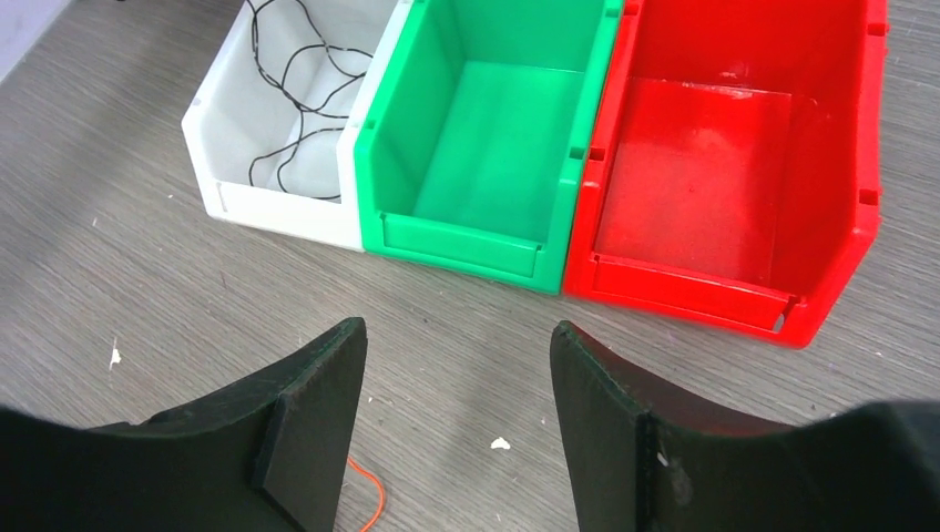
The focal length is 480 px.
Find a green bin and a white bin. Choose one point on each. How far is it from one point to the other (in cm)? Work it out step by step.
Green bin: pixel (474, 137), depth ≈ 33.5 cm
White bin: pixel (243, 119), depth ≈ 32.3 cm
Offset across the image ≈ 15.8 cm
Depth offset = 33.5 - 32.3 = 1.2 cm
Distance = sqrt(offset across the image^2 + depth offset^2) = sqrt(15.8^2 + 1.2^2) = 15.8 cm
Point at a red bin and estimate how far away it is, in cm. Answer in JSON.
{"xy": [723, 235], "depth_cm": 28.0}
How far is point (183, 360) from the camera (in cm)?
32.7
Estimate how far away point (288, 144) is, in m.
0.36
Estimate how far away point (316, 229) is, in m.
0.30
